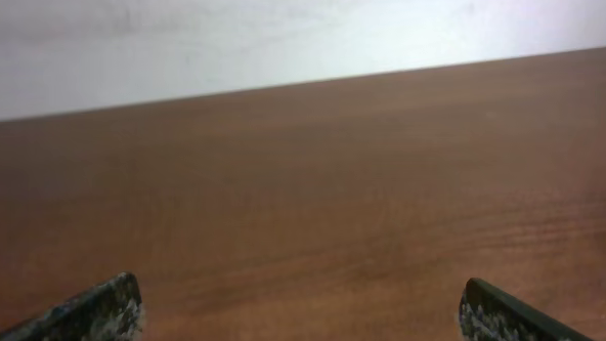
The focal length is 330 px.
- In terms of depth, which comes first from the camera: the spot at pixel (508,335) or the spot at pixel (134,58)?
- The spot at pixel (508,335)
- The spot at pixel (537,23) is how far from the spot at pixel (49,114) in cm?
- 88.5 centimeters
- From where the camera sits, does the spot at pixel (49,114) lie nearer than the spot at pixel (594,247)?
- No
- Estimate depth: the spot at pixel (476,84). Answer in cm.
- 55.2 centimeters
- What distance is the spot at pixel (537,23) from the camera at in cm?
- 60.3 centimeters
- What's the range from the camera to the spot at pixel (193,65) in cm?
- 56.3 centimeters
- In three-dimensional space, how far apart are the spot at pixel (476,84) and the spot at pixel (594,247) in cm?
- 34.8 centimeters
